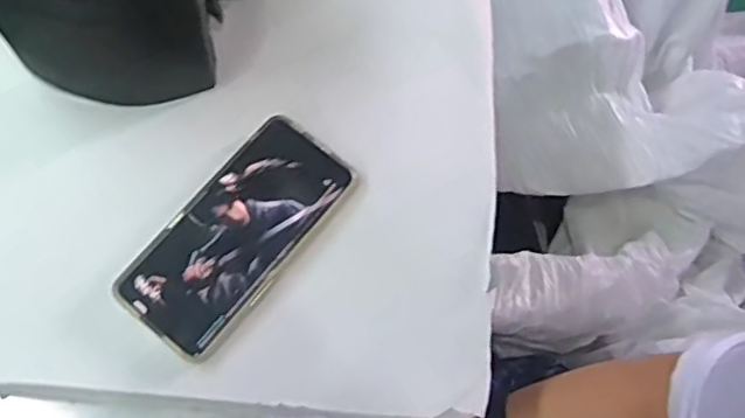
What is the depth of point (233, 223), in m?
0.435
